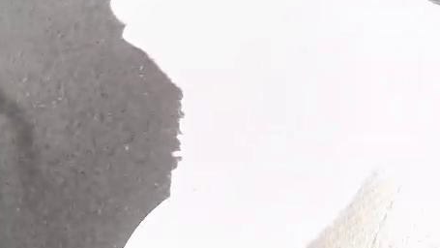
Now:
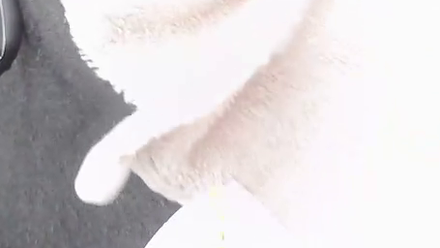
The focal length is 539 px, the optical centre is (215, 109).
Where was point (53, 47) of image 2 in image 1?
[5, 82]
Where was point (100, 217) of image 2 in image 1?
[52, 183]
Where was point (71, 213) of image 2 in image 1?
[31, 191]
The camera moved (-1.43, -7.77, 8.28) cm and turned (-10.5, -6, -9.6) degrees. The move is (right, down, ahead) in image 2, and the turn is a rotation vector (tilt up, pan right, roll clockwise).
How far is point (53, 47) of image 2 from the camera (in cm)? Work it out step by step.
In image 1: (5, 82)
Lens distortion: too large to triangulate
Depth by eye: about 30.0 cm
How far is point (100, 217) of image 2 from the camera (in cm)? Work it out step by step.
In image 1: (52, 183)
Lens distortion: too large to triangulate
Depth by eye: about 24.1 cm
